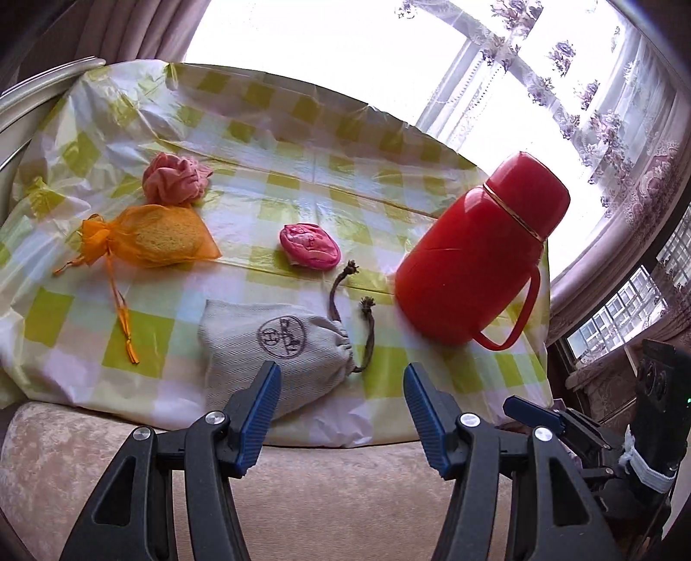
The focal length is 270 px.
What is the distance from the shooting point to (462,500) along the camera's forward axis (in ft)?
0.144

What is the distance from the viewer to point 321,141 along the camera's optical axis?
0.512 m

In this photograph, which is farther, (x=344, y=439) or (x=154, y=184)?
(x=154, y=184)

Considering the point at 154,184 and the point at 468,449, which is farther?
the point at 154,184

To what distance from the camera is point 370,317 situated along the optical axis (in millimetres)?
280

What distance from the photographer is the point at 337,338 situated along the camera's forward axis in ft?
0.680

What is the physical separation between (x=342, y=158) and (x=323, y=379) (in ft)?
1.640

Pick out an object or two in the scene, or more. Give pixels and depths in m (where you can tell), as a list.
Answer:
- tall red thermos (474, 259): 0.234 m
- orange mesh bag (151, 234)
- grey drawstring pouch (277, 345): 0.175 m
- pink rolled cloth (309, 245): 0.291 m
- checked cloth (301, 181): 0.437 m
- crumpled salmon cloth (172, 179): 0.234 m

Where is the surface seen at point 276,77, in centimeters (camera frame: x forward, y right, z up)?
(42.0, -14.0, 47.9)

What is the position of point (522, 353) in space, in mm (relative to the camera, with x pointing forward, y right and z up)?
(371, 310, -95)

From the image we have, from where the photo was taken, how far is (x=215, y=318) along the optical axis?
7.22 inches

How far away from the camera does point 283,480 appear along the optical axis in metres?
0.118

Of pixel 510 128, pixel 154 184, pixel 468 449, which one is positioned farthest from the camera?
pixel 510 128

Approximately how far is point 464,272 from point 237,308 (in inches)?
8.34

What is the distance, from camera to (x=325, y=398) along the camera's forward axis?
0.205m

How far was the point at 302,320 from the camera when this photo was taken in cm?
19.1

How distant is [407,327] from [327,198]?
10.23 inches

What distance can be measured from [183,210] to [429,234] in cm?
28.4
